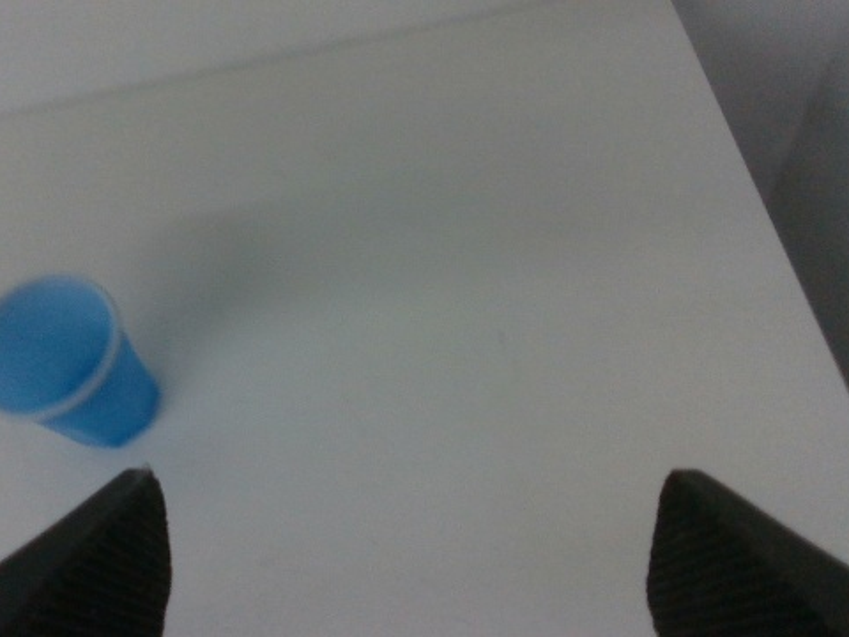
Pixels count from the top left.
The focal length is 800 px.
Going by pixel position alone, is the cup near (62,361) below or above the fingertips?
Above
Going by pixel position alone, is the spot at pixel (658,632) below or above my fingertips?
Below
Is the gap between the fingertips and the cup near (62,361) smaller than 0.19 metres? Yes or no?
No
